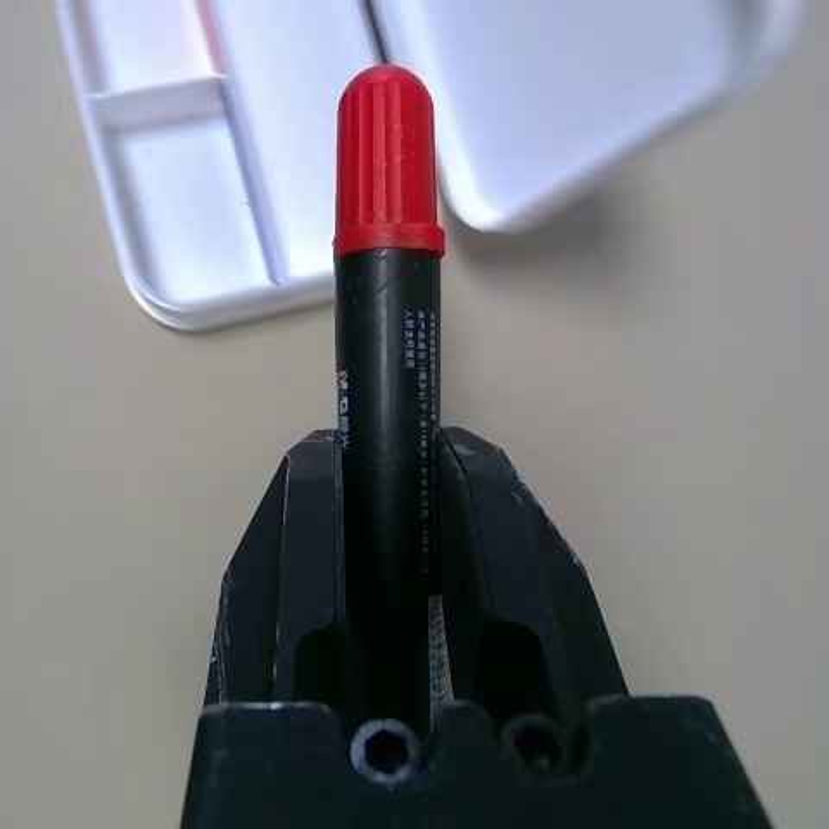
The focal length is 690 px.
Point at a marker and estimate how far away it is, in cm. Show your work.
Position in the image: (389, 240)
Endpoints: (339, 399), (439, 399)
Size in the image = 439 − 339 = 100 px
Physical size ≈ 1.7 cm
Distance = focal length × physical size ÷ size in the image = 690 × 1.7 ÷ 100 = 11.7 cm
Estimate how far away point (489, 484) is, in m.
0.101
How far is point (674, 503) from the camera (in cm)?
20.5
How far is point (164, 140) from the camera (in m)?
0.192
